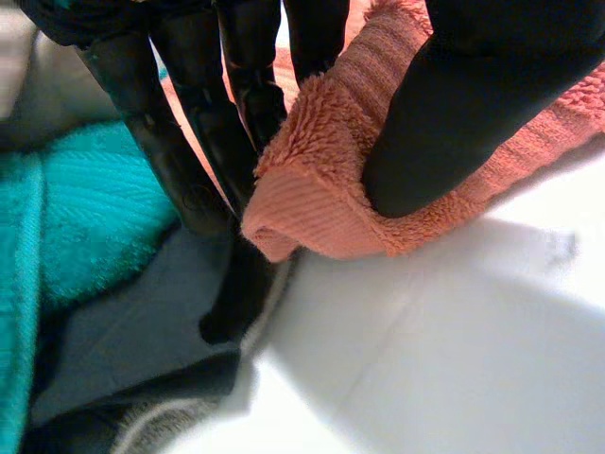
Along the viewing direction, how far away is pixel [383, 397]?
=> 0.116 metres.
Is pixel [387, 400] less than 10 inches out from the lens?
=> Yes.
